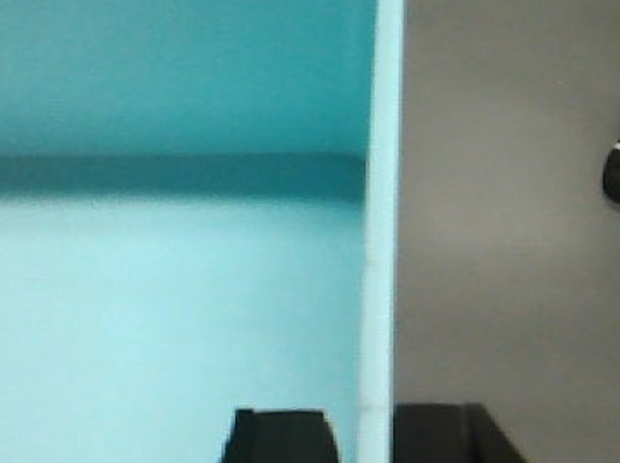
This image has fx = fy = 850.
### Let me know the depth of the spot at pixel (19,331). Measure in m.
I'd estimate 0.231 metres.

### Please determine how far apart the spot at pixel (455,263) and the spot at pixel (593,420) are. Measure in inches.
Around 14.0 inches, point to point.

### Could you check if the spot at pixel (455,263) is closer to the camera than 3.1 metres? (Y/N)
Y.

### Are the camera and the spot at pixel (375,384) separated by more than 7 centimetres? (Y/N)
Y.

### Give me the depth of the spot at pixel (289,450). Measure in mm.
It's about 103 millimetres away.

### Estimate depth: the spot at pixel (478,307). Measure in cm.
I'd estimate 142.3 centimetres.

